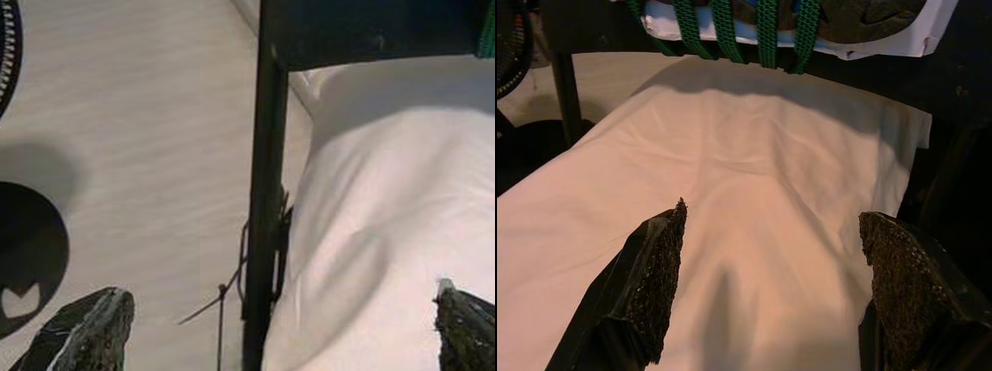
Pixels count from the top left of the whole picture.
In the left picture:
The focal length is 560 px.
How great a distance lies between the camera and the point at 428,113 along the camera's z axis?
1.154ft

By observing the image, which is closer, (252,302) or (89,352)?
(89,352)

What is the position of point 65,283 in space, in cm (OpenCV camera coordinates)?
(-29.8, 16.1, 89.8)

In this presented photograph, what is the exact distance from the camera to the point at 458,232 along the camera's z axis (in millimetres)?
280

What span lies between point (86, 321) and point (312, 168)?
12.29 inches

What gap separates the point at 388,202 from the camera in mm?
308

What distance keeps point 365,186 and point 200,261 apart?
639 mm

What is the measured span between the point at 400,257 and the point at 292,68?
4.95 inches

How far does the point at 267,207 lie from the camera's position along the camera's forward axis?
375 millimetres

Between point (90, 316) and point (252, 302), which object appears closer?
point (90, 316)

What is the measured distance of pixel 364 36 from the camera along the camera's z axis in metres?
0.32

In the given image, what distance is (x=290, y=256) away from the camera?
1.118 feet

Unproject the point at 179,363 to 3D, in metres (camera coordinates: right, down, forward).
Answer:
(-0.103, 0.272, 0.841)

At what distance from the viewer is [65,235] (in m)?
0.94

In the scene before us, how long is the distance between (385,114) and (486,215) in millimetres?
106

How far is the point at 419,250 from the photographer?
0.900 ft

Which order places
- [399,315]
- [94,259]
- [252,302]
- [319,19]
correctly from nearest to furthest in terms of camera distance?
[399,315] → [319,19] → [252,302] → [94,259]

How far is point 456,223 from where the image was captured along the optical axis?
0.28m

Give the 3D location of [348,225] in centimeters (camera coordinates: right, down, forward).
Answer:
(5.4, 2.2, 31.0)

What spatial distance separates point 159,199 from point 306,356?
0.77 m

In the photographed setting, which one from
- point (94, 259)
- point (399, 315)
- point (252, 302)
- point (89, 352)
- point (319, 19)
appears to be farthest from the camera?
point (94, 259)

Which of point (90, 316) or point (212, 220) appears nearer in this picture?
point (90, 316)

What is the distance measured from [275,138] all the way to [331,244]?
8.2cm
